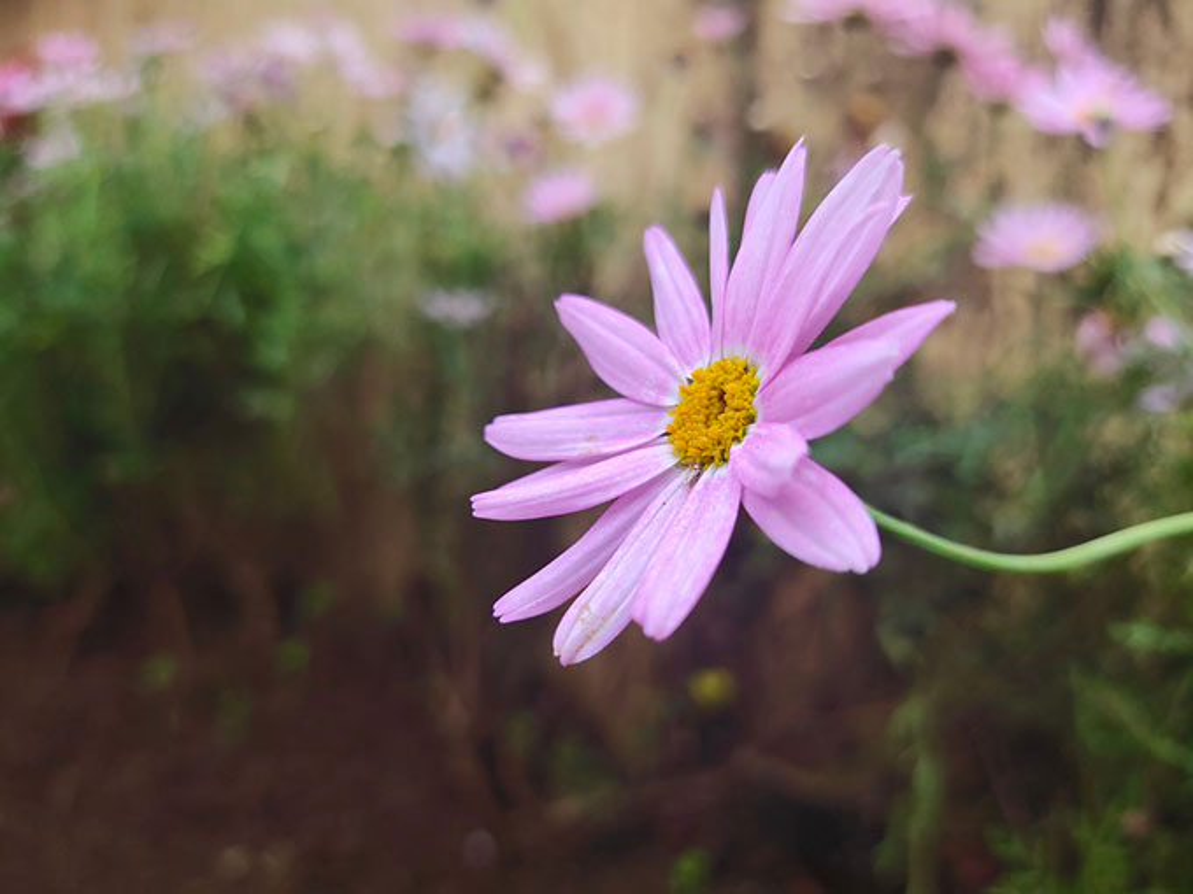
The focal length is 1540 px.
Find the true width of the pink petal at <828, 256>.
Around 6 mm
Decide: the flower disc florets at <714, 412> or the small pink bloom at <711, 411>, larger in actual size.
The small pink bloom
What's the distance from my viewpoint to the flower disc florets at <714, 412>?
Around 147 mm
